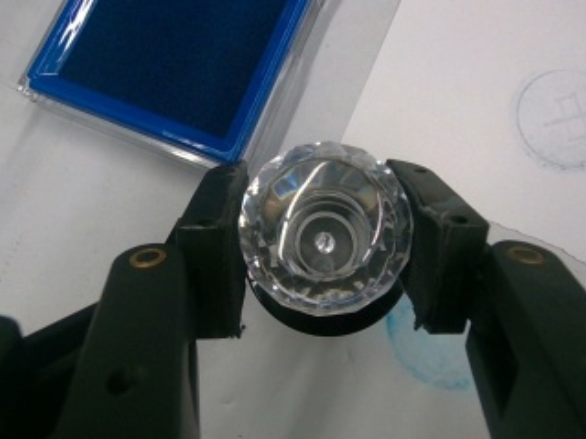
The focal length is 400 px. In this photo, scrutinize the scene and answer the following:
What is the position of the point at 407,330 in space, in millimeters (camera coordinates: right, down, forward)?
(40, 39, 138)

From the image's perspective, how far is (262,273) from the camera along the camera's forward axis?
0.090 metres

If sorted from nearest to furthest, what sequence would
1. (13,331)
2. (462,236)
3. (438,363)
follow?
(13,331)
(462,236)
(438,363)

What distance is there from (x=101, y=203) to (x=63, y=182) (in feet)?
0.059

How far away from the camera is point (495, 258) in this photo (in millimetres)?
75

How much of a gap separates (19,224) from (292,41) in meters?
0.122

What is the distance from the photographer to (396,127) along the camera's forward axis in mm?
150

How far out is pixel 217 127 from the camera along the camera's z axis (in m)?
0.136

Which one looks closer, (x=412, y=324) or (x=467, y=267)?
(x=467, y=267)

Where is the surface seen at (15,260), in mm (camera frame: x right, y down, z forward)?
(-102, 15, 145)

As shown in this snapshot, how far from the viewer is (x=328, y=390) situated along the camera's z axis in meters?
0.136

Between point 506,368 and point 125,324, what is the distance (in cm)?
6.5

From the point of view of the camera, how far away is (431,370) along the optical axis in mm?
136

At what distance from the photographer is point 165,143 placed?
0.449ft

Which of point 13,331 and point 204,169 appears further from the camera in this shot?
point 204,169

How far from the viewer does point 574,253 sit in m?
0.141

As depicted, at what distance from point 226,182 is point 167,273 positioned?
0.113 feet
